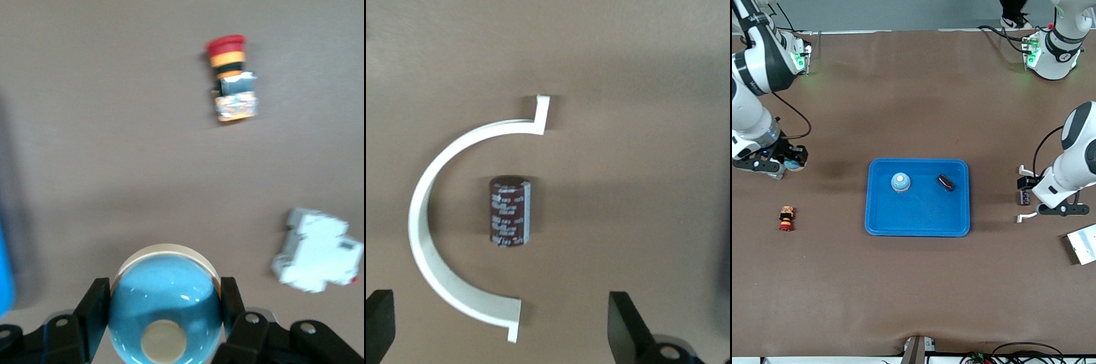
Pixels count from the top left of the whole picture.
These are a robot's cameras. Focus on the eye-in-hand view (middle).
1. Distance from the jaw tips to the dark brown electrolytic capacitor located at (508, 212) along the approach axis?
I'd say 9.5 centimeters.
